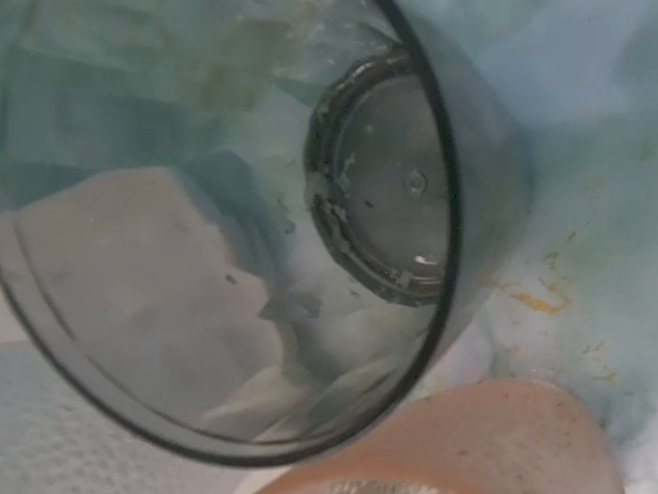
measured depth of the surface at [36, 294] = 4.8 inches
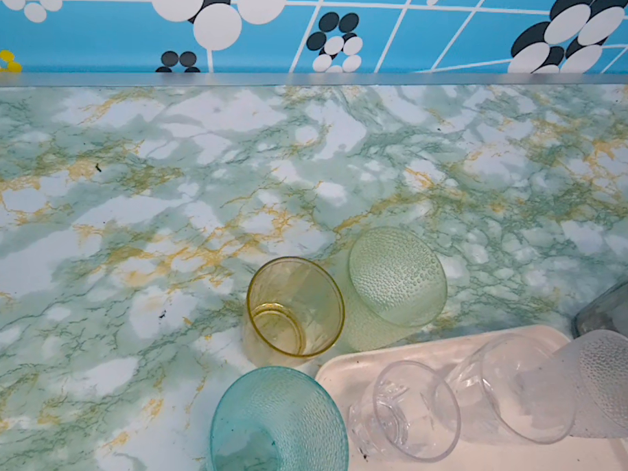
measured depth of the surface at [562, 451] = 17.2 inches
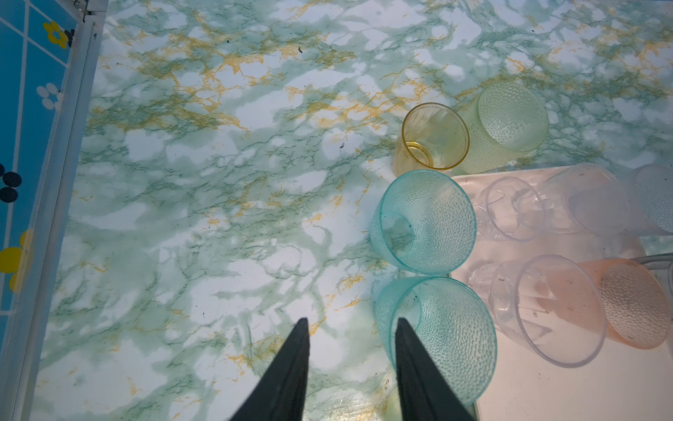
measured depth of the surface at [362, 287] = 10.9 inches
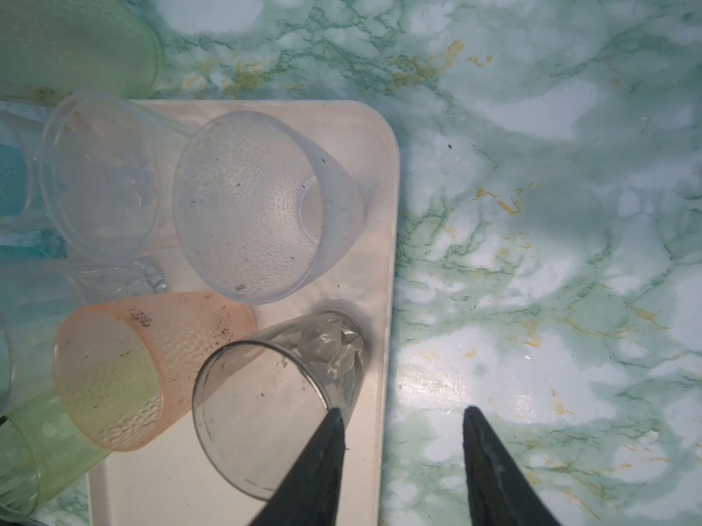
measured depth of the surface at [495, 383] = 7.0 inches
